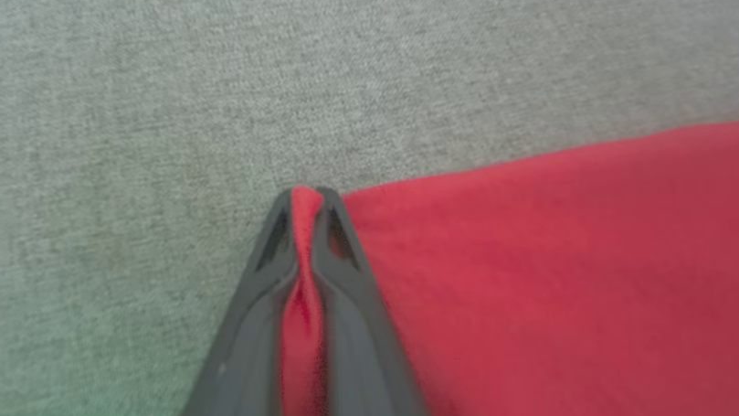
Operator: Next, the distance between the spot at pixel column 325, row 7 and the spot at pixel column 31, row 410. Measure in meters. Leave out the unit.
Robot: 0.111
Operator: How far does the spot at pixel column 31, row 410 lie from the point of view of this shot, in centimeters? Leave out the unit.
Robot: 7.4
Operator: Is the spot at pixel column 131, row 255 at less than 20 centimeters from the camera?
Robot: yes
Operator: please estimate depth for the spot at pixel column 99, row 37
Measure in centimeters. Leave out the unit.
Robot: 9.6
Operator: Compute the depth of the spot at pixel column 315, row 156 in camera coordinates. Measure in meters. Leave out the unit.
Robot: 0.099
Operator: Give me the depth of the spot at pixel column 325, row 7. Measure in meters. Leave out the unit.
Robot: 0.112
